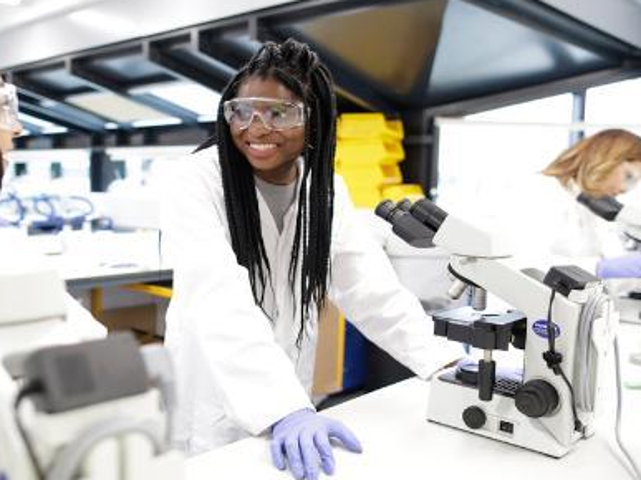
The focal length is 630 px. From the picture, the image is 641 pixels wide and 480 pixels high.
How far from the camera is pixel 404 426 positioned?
46.6 inches

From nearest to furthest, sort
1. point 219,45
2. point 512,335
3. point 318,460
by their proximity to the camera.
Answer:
point 318,460 → point 512,335 → point 219,45

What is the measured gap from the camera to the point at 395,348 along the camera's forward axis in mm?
1503

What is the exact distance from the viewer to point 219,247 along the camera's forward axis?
1.26 metres

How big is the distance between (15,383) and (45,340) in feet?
0.18

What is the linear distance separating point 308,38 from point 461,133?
1435mm

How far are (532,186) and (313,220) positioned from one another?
1590mm

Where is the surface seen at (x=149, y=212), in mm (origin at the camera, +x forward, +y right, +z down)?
(4298, -1193, -191)

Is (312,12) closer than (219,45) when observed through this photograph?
Yes

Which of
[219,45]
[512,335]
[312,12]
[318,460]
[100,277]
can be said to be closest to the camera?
[318,460]

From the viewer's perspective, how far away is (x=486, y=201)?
2.71 meters

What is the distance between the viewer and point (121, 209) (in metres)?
4.48

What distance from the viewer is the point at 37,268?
547 millimetres

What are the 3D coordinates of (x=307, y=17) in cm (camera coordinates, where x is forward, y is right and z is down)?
(348, -8, -123)

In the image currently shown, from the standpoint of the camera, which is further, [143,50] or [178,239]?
[143,50]

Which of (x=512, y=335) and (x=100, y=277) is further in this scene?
(x=100, y=277)

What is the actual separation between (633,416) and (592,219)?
1584 mm

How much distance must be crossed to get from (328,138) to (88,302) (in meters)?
1.88

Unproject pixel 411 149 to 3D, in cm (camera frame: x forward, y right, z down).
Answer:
(423, 60, -60)

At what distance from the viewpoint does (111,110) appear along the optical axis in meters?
6.04

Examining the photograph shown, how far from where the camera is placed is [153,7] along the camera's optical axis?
4.36 meters

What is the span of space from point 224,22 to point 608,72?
2549 millimetres

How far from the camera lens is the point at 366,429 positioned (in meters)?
1.16
